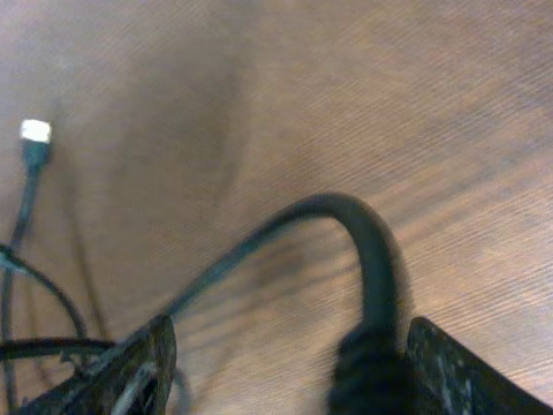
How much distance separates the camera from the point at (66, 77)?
277 mm.

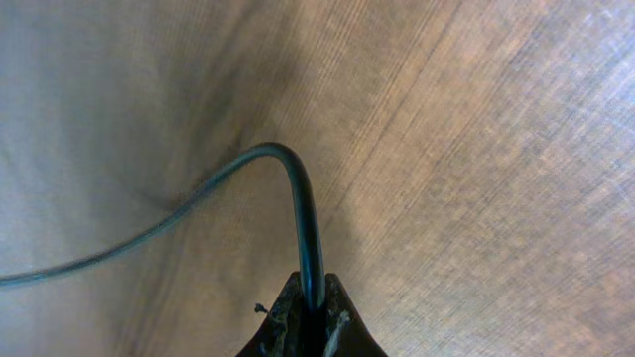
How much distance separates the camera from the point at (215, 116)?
171 mm.

